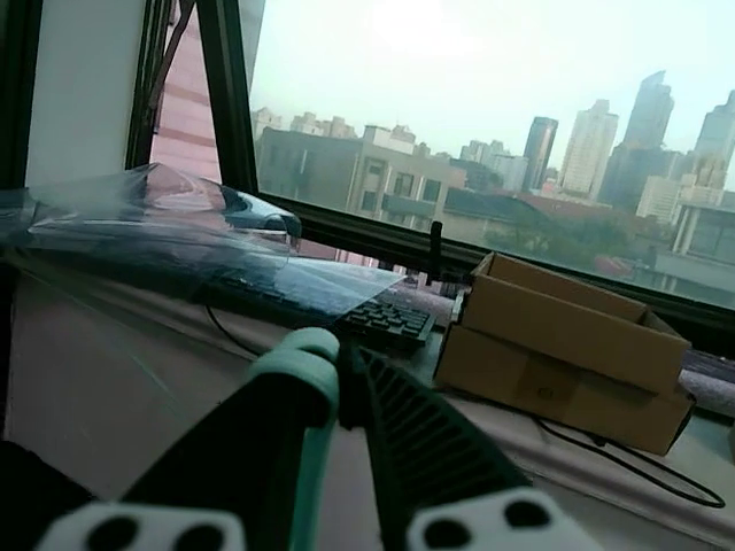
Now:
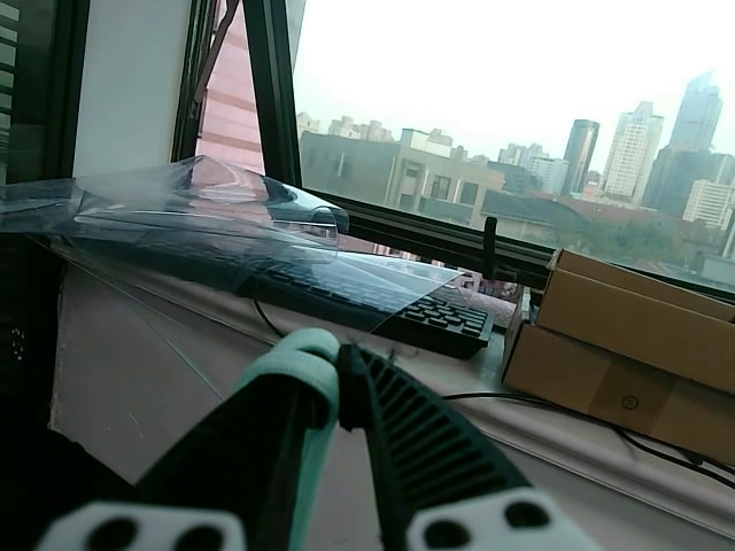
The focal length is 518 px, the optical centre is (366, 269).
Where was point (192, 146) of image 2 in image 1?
[146, 152]
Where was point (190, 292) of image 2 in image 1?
[150, 298]
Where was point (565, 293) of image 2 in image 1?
[489, 296]
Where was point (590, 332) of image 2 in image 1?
[511, 330]
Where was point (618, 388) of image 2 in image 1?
[536, 379]
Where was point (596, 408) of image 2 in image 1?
[518, 397]
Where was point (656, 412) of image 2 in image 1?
[569, 400]
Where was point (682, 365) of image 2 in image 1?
[589, 358]
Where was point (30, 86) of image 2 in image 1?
out of view
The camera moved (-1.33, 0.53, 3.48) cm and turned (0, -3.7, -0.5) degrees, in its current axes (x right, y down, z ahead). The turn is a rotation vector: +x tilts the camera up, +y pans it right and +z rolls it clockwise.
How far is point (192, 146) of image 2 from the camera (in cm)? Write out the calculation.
Same point in image 1: (146, 152)
Lens distortion: small
Corrected for the turn = (146, 152) rotated by (0, 3.7, 0.5) degrees = (185, 153)
Shift in x = 185 − 192 = -7 px, too small to triangulate
Depth by eye ≈ 66.9 cm
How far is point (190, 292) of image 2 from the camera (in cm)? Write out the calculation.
Same point in image 1: (150, 298)
Lens distortion: small
Corrected for the turn = (150, 298) rotated by (0, 3.7, 0.5) degrees = (188, 296)
Shift in y = 296 − 292 = 4 px, too small to triangulate
Depth by eye ≈ 46.6 cm
